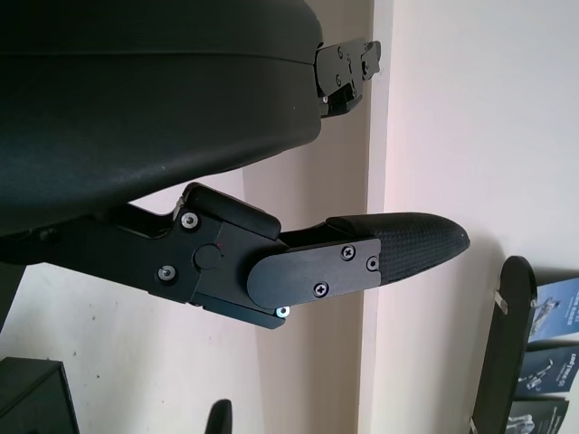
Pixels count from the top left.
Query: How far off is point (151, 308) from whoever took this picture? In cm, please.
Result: Estimated at 29.9 cm.
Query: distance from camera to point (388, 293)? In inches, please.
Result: It's 23.6 in away.
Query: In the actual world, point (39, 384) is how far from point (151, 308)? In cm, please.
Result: It comes to 13.3 cm.
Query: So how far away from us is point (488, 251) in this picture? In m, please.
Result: The camera is 0.571 m from point (488, 251).
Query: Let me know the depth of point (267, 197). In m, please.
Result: 0.537 m or so.
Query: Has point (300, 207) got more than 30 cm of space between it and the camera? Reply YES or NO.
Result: YES
